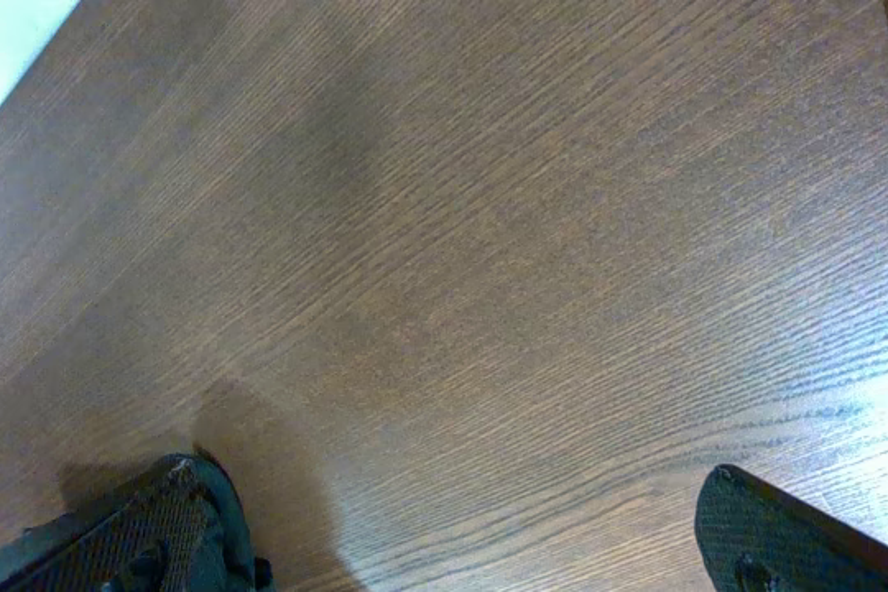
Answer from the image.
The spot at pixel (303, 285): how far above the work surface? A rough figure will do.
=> ~0 cm
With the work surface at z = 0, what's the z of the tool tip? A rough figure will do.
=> ~19 cm
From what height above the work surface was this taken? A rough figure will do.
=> ~27 cm
